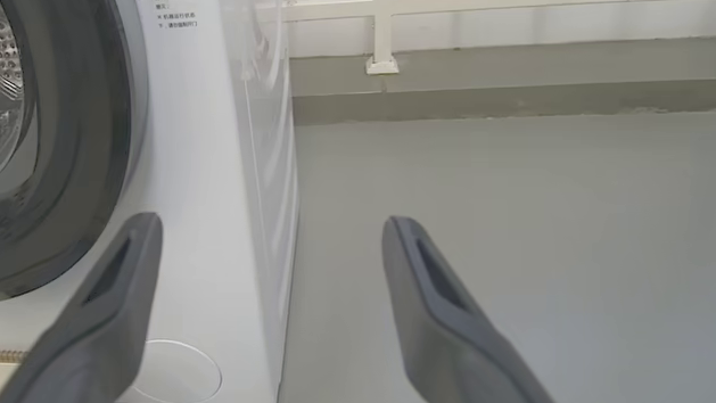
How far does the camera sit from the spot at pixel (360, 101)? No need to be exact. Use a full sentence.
Relative to the camera, the spot at pixel (360, 101) sits at a depth of 1.14 m.
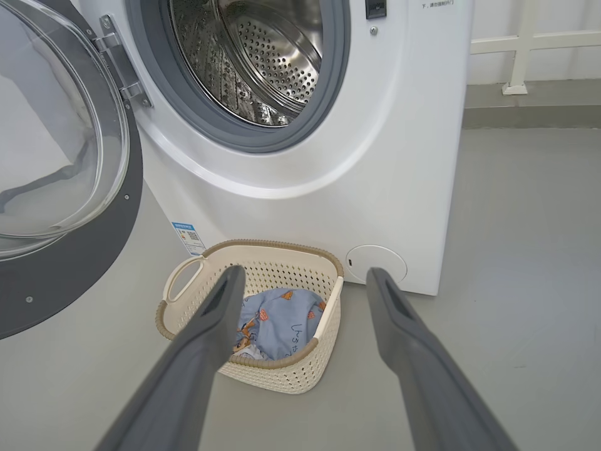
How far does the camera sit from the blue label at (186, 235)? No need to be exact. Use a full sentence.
Relative to the camera, the blue label at (186, 235) sits at a depth of 0.71 m.
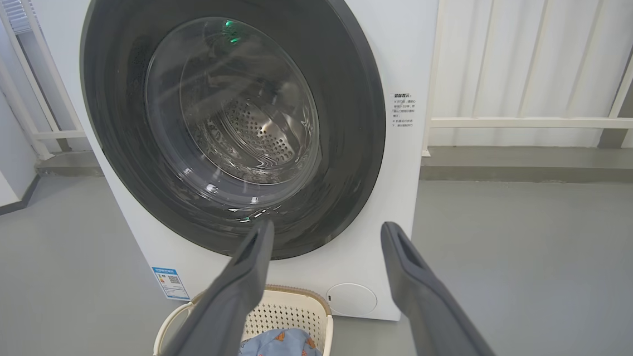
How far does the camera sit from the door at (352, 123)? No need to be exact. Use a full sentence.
Relative to the camera, the door at (352, 123) sits at a depth of 0.35 m.
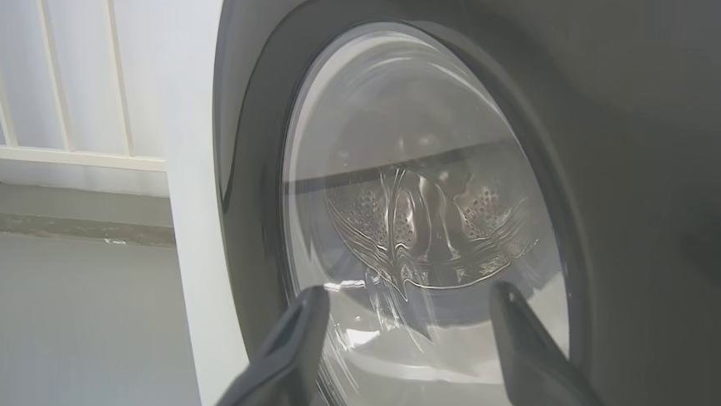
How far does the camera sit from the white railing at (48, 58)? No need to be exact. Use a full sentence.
Relative to the camera, the white railing at (48, 58) sits at a depth of 1.14 m.
